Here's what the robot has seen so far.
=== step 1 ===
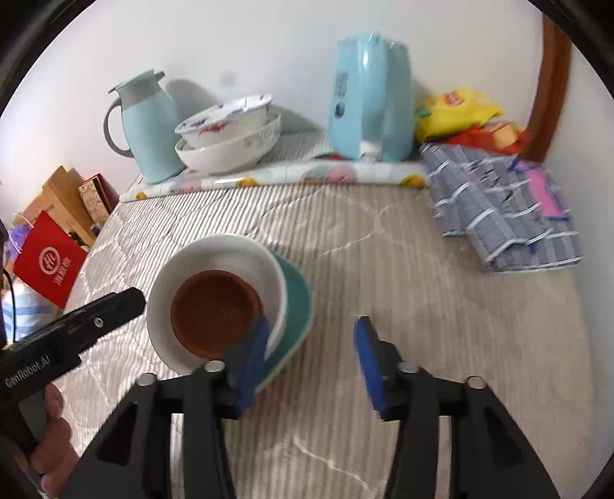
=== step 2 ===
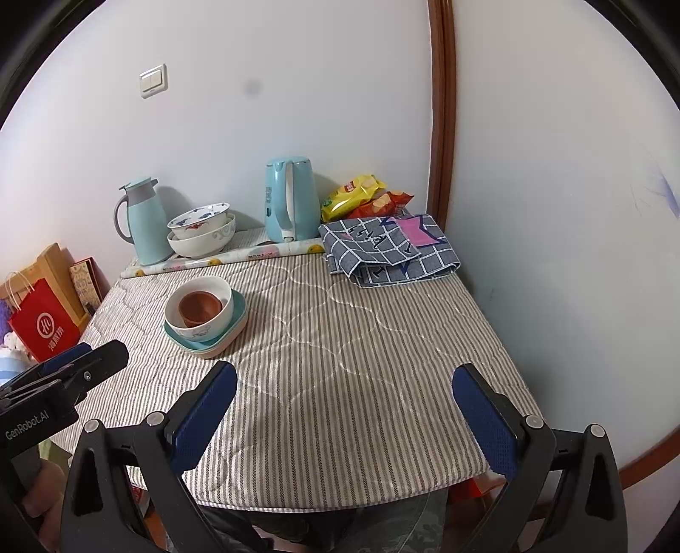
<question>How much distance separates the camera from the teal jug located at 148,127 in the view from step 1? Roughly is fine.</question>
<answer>about 31 centimetres</answer>
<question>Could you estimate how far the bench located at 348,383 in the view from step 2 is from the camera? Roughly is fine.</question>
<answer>about 34 centimetres</answer>
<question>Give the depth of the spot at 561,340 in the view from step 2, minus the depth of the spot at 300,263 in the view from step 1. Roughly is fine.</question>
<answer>9 centimetres</answer>
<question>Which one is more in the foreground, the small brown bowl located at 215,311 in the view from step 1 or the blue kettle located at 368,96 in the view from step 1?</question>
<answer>the small brown bowl</answer>
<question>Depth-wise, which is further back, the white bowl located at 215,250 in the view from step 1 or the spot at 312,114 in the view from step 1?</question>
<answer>the spot at 312,114 in the view from step 1</answer>
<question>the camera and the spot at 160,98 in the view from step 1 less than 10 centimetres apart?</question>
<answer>no</answer>
